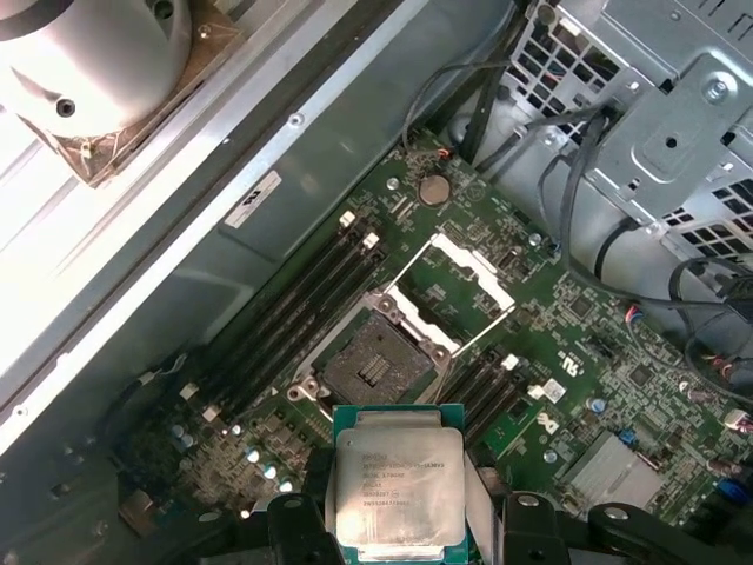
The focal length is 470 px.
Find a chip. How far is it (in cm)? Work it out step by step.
Location: (378, 367)
Opposite edges: (347, 344), (402, 395)
Apparent span = √((402 − 347)² + (395 − 344)²) = 75 px
Real span ≈ 4.7 cm
Distance = focal length × real span ÷ apparent span = 470 × 4.7 ÷ 75 = 29.5 cm
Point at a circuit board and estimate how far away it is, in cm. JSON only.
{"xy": [388, 311], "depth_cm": 30.0}
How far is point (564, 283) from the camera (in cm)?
30.6
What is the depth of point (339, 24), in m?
0.16
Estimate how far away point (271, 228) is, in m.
0.25
